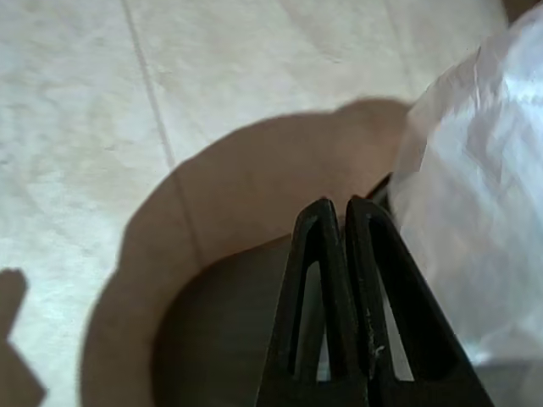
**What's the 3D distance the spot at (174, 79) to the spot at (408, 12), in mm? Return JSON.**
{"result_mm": 311}

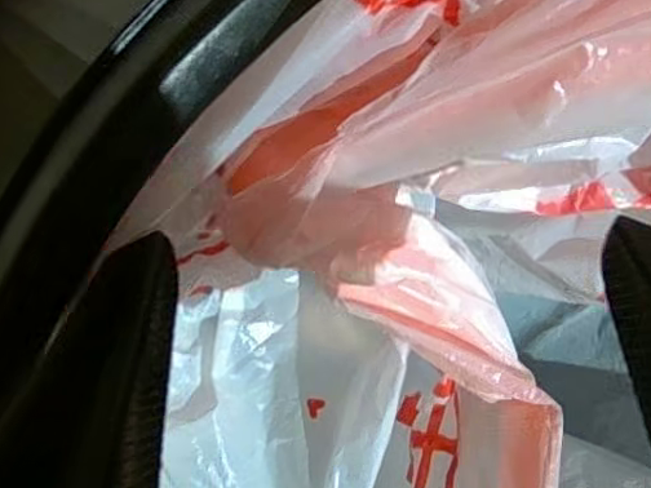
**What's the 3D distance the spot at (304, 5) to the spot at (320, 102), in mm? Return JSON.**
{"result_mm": 15}

